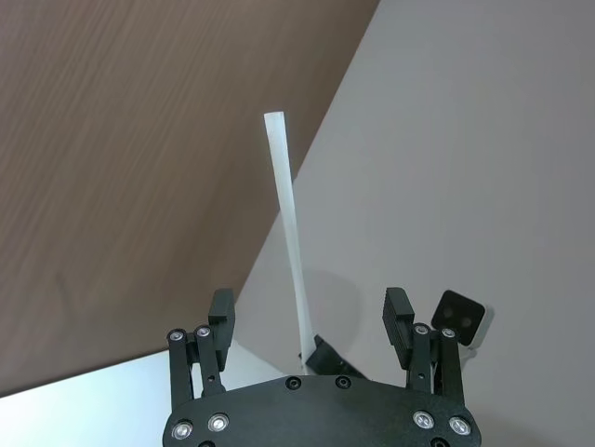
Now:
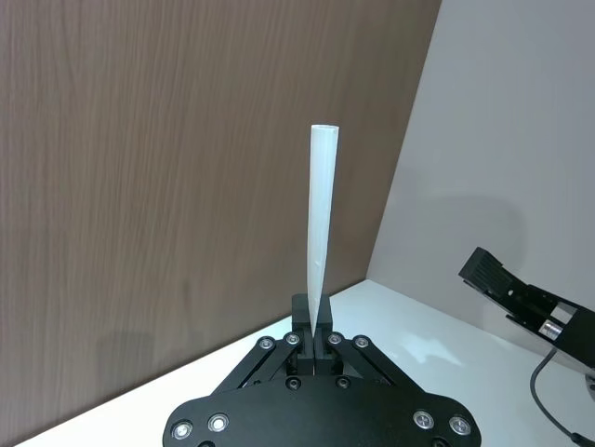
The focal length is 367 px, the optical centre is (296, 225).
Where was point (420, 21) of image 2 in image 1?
[307, 121]
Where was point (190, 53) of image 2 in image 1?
[89, 95]
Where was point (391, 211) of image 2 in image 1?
[256, 273]
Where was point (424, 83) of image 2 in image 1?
[303, 169]
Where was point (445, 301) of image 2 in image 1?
[289, 364]
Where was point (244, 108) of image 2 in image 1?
[131, 153]
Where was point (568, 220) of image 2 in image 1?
hidden
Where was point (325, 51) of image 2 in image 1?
[219, 124]
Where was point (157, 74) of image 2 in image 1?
[51, 105]
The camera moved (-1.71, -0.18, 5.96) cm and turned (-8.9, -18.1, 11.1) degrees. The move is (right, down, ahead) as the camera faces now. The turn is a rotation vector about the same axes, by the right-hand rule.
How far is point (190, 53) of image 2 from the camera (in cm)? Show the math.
In image 1: (89, 95)
Lens distortion: small
Without the rotation = (89, 95) rotated by (8.9, 18.1, -11.1) degrees = (191, 78)
Parallax in y = 78 - 53 = 25 px
Pixels from centre = 78 - 225 = -147 px
Depth = (focal length * move down - pixels from centre * move ahead) / parallax = (367 * (-0.18) - (-147) * 5.96) / 25 = (-66.06 - (-876.12)) / 25 = 810.06 / 25 = 32.4 cm
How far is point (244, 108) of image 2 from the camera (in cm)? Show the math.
In image 1: (131, 153)
Lens distortion: small
Without the rotation = (131, 153) rotated by (8.9, 18.1, -11.1) degrees = (238, 122)
Parallax in y = 122 - 108 = 14 px
Pixels from centre = 122 - 225 = -103 px
Depth = (focal length * move down - pixels from centre * move ahead) / parallax = (367 * (-0.18) - (-103) * 5.96) / 14 = (-66.06 - (-613.88)) / 14 = 547.82 / 14 = 39.1 cm
